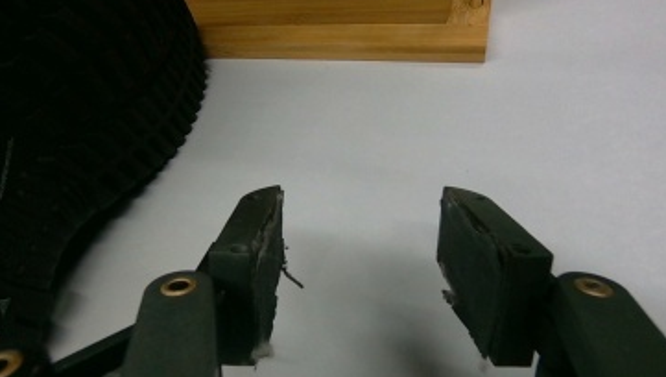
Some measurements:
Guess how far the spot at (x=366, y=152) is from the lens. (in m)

0.170 m

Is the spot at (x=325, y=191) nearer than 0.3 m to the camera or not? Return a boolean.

True

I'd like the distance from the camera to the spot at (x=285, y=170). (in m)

0.172 m

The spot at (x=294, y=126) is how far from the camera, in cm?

19.0 cm

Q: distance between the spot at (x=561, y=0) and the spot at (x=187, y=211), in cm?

22.0 cm

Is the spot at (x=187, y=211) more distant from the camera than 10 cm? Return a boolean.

True

